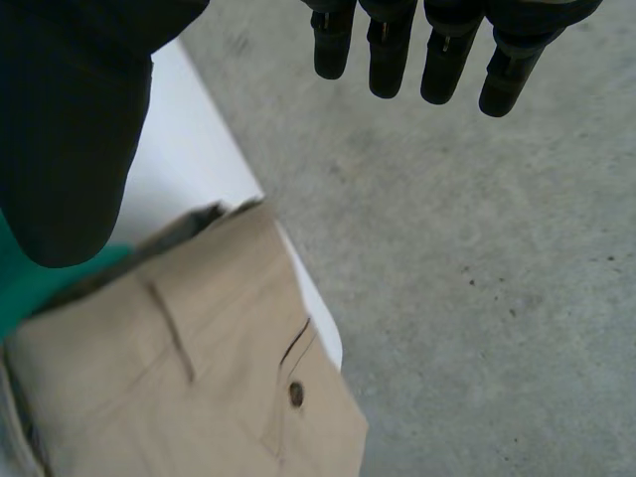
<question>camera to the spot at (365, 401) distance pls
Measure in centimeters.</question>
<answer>Around 63.9 centimeters.</answer>
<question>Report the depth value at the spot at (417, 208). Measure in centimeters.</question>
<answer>Around 53.8 centimeters.</answer>
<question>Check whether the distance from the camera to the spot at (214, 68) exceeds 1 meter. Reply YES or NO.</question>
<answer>NO.</answer>
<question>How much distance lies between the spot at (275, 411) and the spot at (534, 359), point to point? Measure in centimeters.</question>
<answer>Around 50.2 centimeters.</answer>
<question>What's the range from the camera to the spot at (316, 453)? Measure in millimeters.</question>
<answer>Around 246 millimeters.</answer>
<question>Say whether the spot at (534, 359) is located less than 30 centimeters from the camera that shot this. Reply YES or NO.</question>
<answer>NO.</answer>
